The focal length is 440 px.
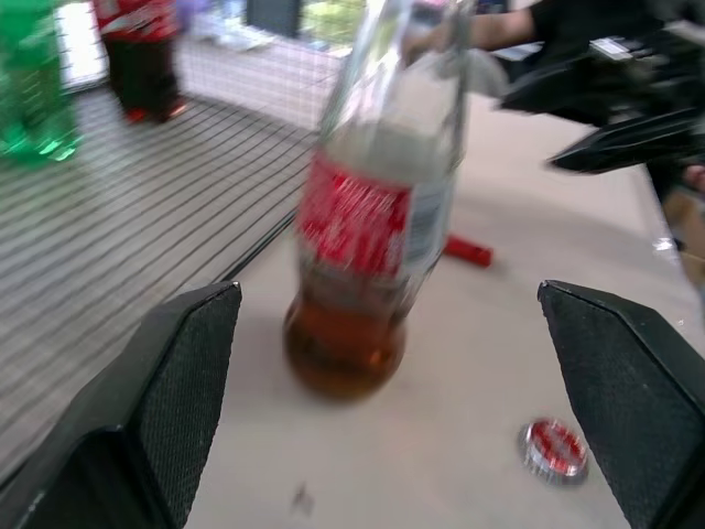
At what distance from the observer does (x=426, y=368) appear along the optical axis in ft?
0.686

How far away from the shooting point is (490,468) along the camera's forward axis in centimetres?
17.4

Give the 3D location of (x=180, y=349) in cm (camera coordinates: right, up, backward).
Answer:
(-2.7, -1.3, -6.9)

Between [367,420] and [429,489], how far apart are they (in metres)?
0.036

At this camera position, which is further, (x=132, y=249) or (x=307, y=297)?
(x=132, y=249)

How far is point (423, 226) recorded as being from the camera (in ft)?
0.490

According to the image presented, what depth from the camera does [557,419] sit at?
0.195 metres

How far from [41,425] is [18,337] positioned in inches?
2.03

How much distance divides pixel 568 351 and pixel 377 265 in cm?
7.8

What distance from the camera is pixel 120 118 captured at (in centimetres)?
37.1

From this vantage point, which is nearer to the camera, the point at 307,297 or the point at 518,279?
the point at 307,297

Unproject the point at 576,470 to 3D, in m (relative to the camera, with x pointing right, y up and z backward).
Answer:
(0.091, -0.083, -0.178)

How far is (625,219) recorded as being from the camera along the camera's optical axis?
36.1 centimetres

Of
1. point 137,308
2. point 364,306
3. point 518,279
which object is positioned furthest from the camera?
point 518,279

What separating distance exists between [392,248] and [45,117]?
0.262 metres

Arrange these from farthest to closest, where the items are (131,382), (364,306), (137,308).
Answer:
(137,308) → (364,306) → (131,382)

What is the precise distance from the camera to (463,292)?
257mm

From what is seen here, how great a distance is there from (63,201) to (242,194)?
0.111 meters

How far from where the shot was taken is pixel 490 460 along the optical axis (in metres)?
0.177

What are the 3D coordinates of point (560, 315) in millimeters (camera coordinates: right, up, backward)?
(42, -10, -88)

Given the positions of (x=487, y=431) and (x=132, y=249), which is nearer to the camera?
(x=487, y=431)

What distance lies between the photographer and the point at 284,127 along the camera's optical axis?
1.326 feet

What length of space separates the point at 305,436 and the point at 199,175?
22.0 cm
